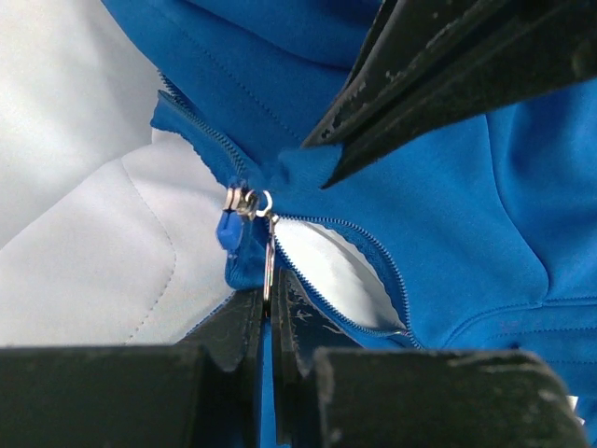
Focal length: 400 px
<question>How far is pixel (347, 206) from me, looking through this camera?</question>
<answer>27.9 centimetres.</answer>
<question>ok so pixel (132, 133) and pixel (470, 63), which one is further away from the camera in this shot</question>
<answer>Pixel (132, 133).</answer>
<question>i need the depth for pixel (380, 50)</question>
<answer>8.8 centimetres.</answer>
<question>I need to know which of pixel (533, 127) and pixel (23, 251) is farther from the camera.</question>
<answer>Pixel (533, 127).</answer>
